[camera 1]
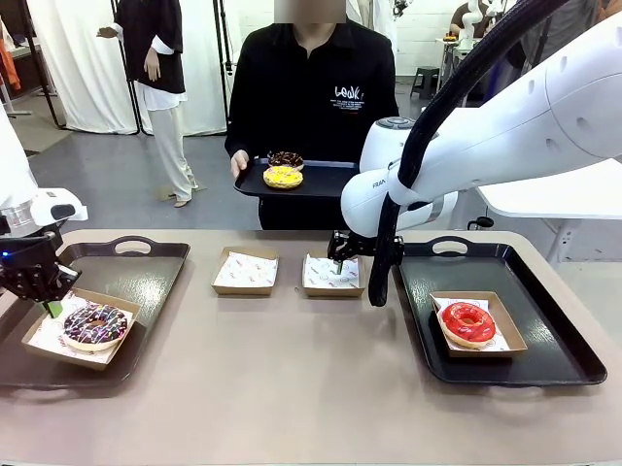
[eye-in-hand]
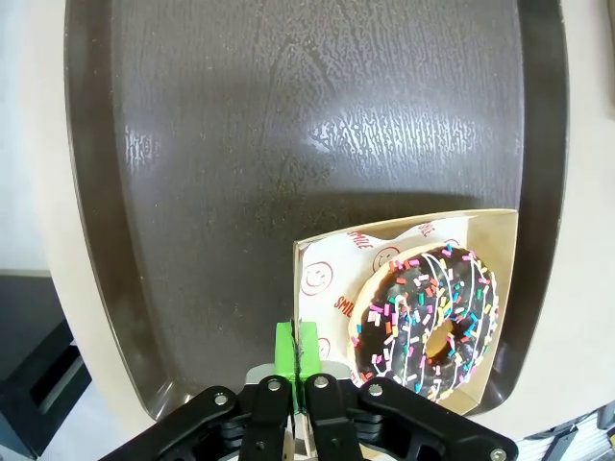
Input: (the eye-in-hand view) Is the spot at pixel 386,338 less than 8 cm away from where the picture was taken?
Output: No.
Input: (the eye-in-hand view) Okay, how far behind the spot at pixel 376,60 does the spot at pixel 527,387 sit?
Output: 8.6 cm.
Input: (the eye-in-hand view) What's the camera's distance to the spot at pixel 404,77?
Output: 17.4 cm.
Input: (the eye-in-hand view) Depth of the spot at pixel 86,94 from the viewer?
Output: 16.2 cm.
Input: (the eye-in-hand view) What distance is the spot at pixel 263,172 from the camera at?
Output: 19.3 cm.
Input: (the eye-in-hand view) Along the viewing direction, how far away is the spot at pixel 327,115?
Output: 18.2 cm.
